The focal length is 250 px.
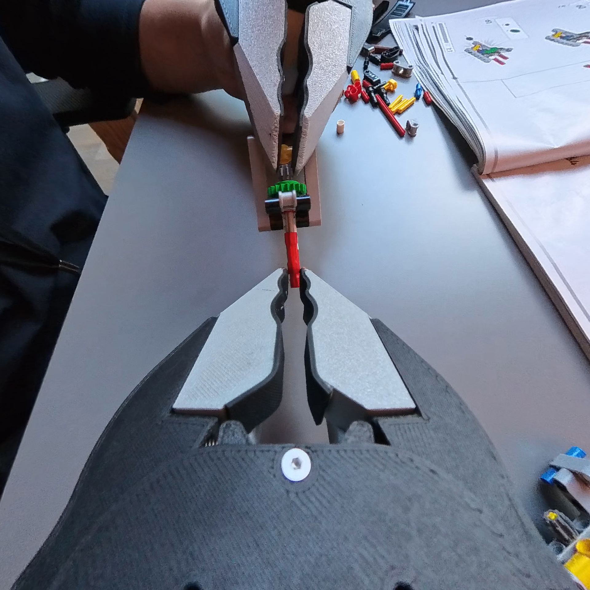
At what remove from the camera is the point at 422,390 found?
69 mm

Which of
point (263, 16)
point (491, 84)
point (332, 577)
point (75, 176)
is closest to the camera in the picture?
point (332, 577)

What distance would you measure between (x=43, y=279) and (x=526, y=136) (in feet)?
1.341

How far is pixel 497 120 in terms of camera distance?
0.204 metres

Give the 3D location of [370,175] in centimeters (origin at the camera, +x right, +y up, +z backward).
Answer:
(6.6, 10.5, -21.6)

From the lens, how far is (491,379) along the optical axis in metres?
0.144

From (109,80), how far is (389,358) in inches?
15.71

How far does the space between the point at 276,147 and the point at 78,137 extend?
2062 mm

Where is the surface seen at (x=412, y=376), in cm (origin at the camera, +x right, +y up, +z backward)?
(3.5, -2.4, -7.3)

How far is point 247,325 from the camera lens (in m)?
0.092

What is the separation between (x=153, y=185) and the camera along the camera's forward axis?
0.785 feet

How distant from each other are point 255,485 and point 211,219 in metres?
0.207

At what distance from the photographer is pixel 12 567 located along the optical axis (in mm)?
131

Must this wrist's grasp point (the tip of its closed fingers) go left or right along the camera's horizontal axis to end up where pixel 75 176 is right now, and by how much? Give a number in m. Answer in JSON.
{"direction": "left", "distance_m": 0.227}

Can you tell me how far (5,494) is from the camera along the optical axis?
0.145m

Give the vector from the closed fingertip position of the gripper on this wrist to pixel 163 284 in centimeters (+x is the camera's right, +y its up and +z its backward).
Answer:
(-10.3, -0.5, -4.1)

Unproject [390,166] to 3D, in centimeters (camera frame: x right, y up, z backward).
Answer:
(8.4, 11.3, -21.8)

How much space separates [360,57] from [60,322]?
0.425 m

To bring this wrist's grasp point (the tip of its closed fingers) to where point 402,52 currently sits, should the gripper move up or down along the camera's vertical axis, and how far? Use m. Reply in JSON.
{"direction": "up", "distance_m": 0.262}

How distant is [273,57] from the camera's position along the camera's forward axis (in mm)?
129

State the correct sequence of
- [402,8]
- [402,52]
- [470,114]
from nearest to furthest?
[470,114]
[402,52]
[402,8]

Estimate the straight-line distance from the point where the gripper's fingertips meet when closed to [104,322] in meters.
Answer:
0.150

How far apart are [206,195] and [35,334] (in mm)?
186

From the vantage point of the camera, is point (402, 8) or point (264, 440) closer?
point (264, 440)

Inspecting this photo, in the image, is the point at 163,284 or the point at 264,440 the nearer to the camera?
the point at 264,440

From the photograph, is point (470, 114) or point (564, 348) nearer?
point (564, 348)

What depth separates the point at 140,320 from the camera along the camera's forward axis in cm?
18.3
